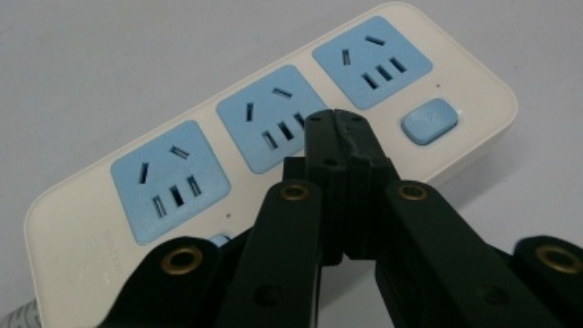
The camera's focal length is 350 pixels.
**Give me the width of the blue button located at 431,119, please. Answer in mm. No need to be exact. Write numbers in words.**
twelve millimetres

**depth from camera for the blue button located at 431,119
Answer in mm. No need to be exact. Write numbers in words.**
one hundred fourteen millimetres

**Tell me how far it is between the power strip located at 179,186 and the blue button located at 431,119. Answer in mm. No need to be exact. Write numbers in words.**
eighty-six millimetres

